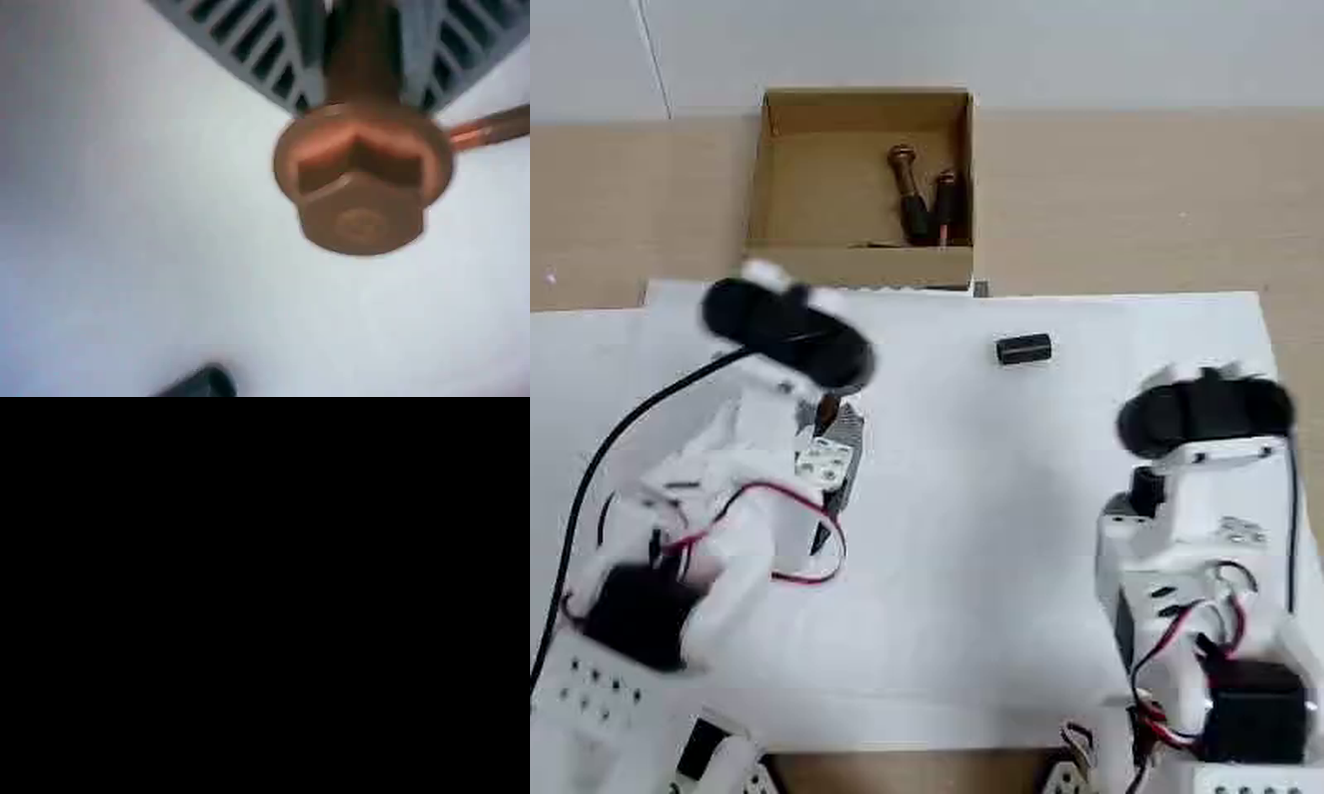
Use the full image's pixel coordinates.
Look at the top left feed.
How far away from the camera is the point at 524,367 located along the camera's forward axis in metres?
0.229

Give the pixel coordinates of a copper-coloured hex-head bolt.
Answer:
(363,177)
